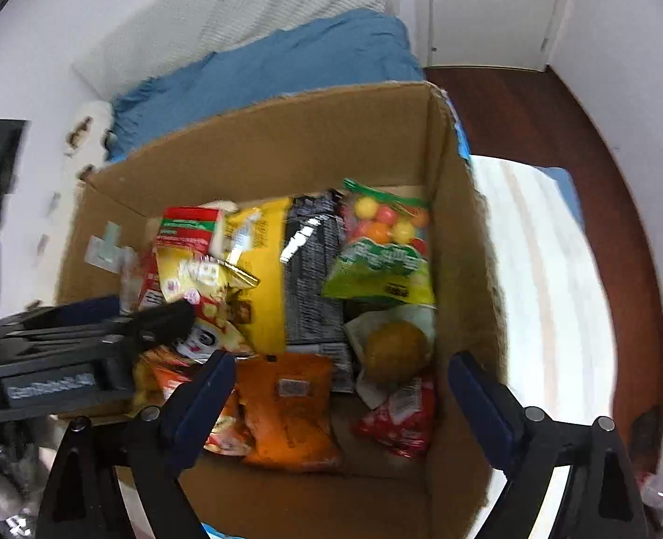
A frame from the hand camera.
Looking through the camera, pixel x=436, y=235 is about 18.4cm away.
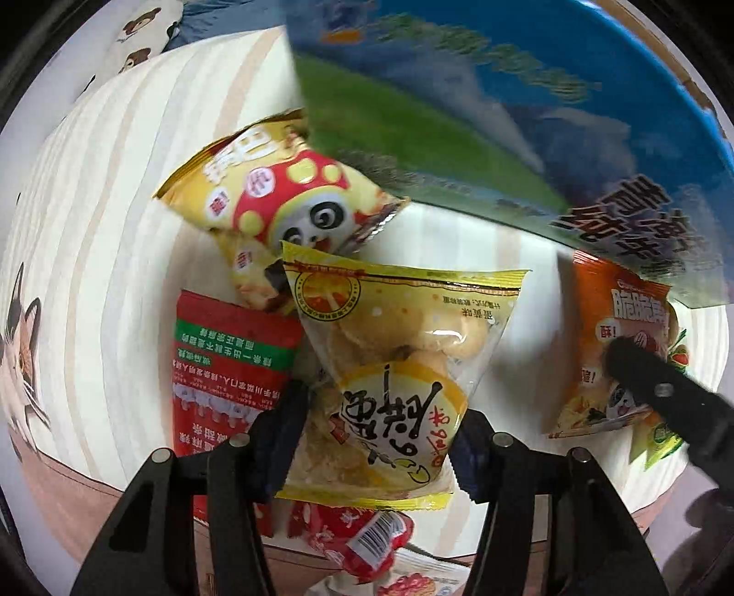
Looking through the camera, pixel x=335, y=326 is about 8.8cm away.
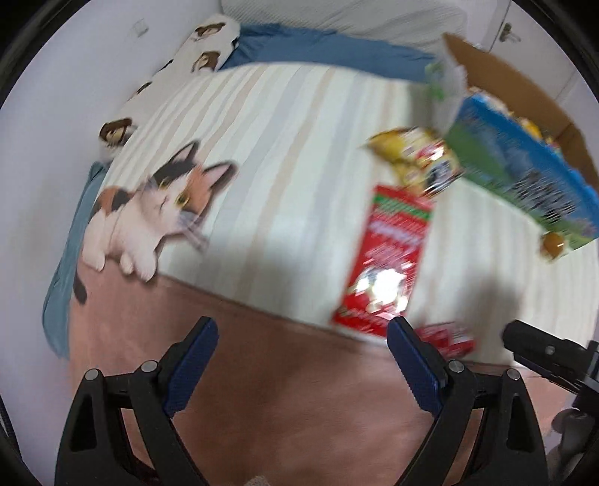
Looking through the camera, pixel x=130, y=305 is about 19.9cm away.
